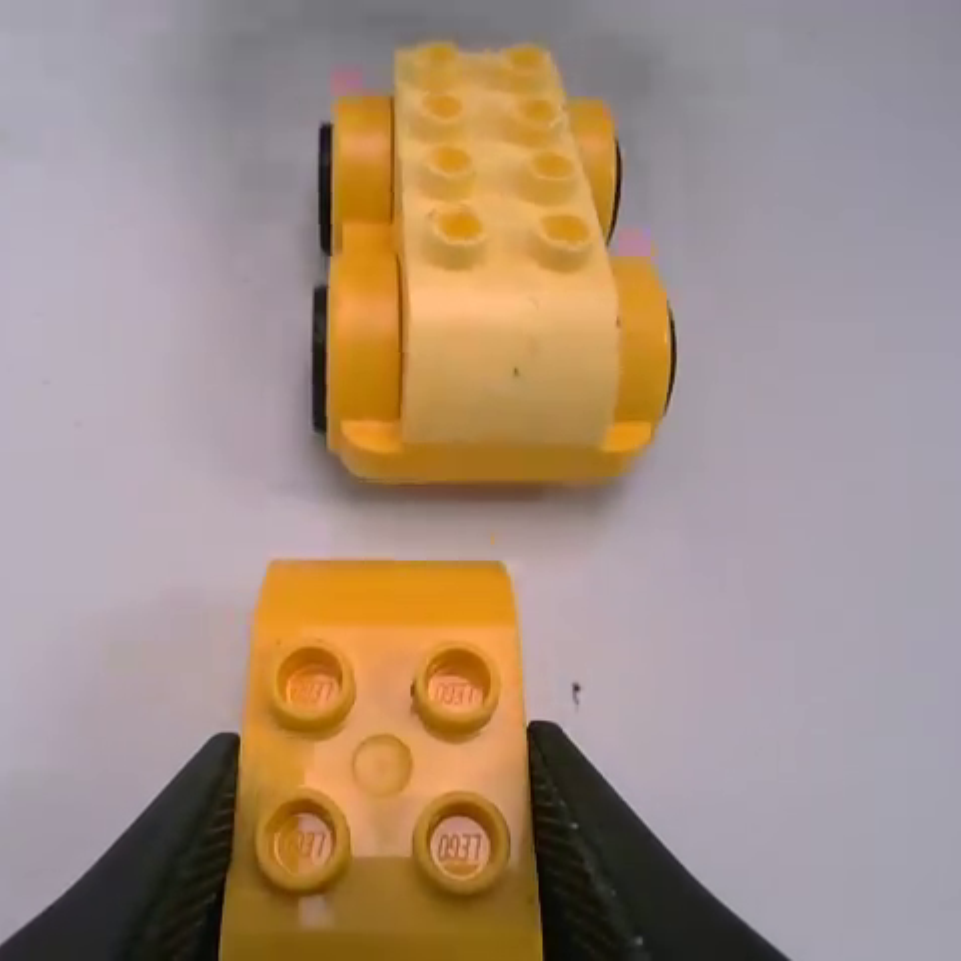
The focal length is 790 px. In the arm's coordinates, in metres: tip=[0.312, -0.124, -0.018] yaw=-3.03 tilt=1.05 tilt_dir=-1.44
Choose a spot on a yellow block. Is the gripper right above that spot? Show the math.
Yellow block: at (383, 825)
Where the gripper would land: (383, 771)
Error right in the picture ~ 0.000 m
Error up in the picture ~ -0.008 m
Picture right, in the arm's axes = (cos(yaw), sin(yaw)) = (cos(-3.03), sin(-3.03)) = (-0.994, -0.111)
Picture up, in the arm's axes = (-sin(yaw), cos(yaw)) = (0.111, -0.994)
Move = error right * picture right + error up * picture up = 0.000 * (-0.994, -0.111) + (-0.008) * (0.111, -0.994) = (-0.001, 0.008) m
New position = tip + move = (0.312, -0.124) + (-0.001, 0.008) = (0.311, -0.116) m
Length of the move = sqrt((-0.001)**2 + 0.008**2) = 0.008 m
Lined up (within 0.02 m)? 0.008 < 0.02, so yes
